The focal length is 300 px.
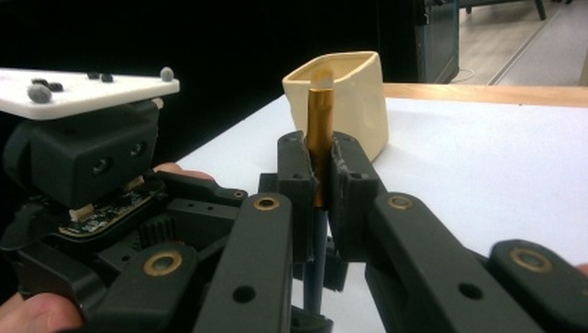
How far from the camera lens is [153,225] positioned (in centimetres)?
14.0

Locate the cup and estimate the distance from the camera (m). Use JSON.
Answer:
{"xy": [357, 97], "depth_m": 0.286}

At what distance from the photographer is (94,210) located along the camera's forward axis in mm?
133

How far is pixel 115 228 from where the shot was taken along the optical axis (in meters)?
0.126

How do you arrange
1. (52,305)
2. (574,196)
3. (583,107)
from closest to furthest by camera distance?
(52,305), (574,196), (583,107)

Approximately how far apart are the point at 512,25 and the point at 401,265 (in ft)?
11.677

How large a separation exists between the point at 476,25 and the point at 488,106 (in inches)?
131.97

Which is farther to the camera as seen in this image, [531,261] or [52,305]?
[52,305]

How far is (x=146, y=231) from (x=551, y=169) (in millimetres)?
319

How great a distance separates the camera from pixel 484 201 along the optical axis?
0.829 feet

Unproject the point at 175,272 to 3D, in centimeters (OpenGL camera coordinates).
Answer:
(-2.2, -2.0, -5.7)

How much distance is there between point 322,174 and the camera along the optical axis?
0.101 metres

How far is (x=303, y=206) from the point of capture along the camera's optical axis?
8.2 centimetres

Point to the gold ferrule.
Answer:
[319,117]

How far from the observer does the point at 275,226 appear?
0.218 feet

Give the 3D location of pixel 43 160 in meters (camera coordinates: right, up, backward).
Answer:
(-0.095, 0.002, -0.114)

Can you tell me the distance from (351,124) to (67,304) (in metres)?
0.253

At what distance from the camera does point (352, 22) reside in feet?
4.398

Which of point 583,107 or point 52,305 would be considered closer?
point 52,305
